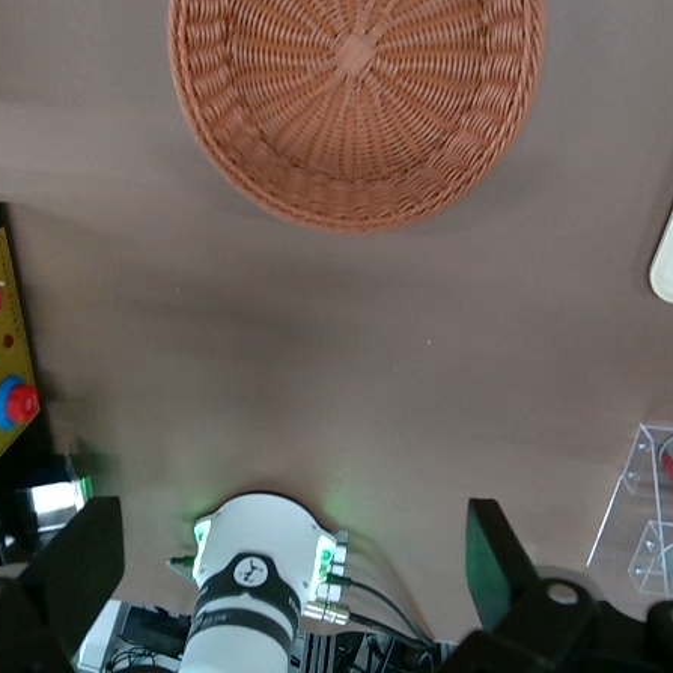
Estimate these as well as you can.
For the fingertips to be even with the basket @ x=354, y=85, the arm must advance 384 millimeters.
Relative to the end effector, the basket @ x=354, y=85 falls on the right.
